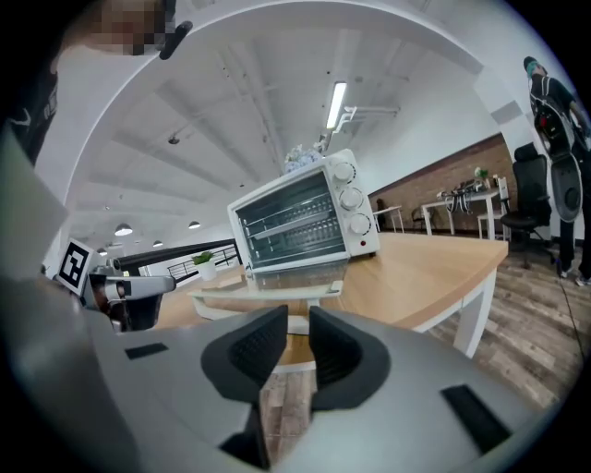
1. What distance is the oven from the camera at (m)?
~0.38 metres
